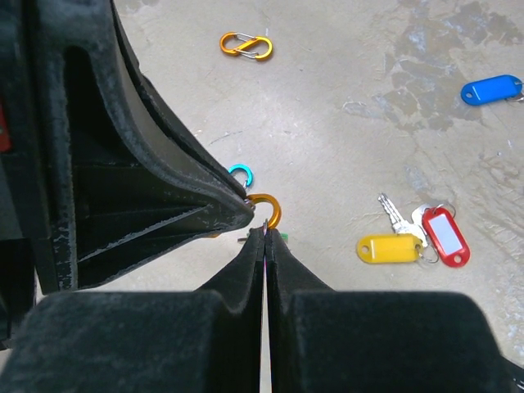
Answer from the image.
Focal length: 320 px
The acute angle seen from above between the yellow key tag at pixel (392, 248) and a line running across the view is 1°.
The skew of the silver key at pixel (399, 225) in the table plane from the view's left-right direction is 47°.
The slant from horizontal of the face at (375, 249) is 10°.
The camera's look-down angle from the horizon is 75°.
